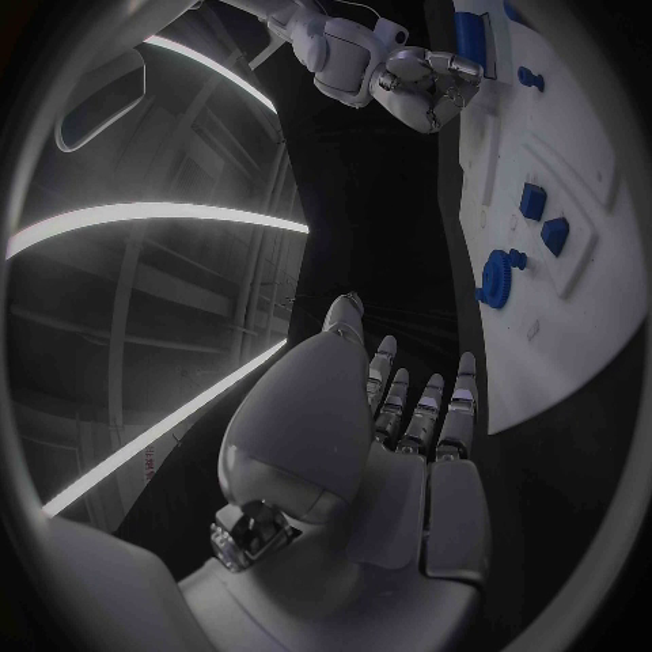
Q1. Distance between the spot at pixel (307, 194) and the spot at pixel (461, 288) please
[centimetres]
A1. 163.0 centimetres

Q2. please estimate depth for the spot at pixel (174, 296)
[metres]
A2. 1.817 metres

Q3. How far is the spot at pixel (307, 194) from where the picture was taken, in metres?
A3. 1.574 metres

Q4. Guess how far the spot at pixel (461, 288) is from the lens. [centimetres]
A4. 34.2 centimetres

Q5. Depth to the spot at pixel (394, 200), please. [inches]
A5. 48.3 inches

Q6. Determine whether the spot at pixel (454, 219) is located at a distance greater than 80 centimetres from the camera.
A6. Nope

